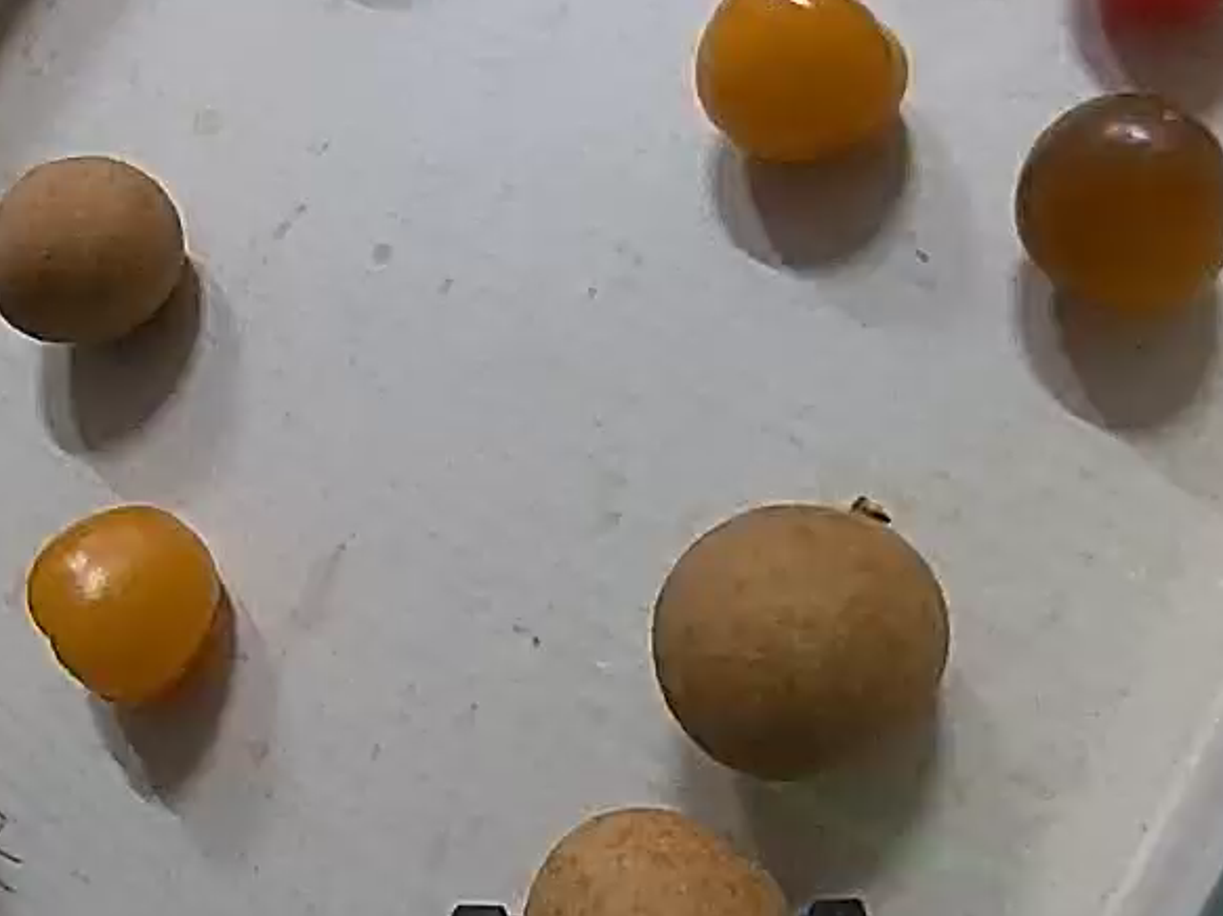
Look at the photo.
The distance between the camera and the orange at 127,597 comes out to 13.1 cm.
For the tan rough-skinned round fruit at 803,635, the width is 2.5 cm.
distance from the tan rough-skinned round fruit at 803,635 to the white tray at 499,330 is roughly 5.7 cm
